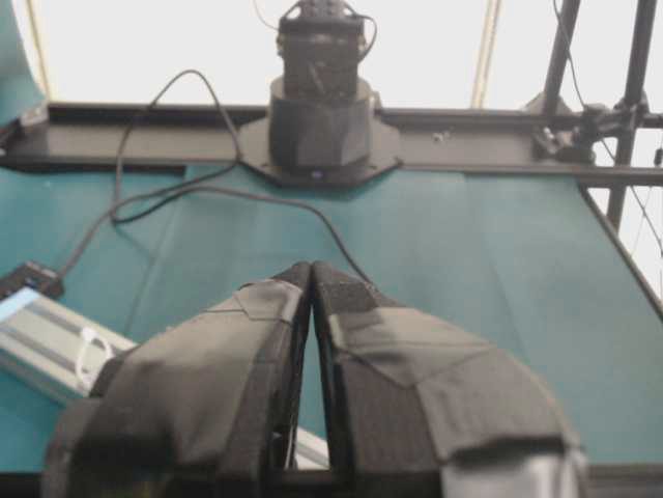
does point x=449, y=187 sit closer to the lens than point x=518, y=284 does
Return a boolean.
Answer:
false
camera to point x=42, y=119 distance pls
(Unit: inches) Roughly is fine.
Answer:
38 inches
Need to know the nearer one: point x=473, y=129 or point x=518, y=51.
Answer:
point x=473, y=129
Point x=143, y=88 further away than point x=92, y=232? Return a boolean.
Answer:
true
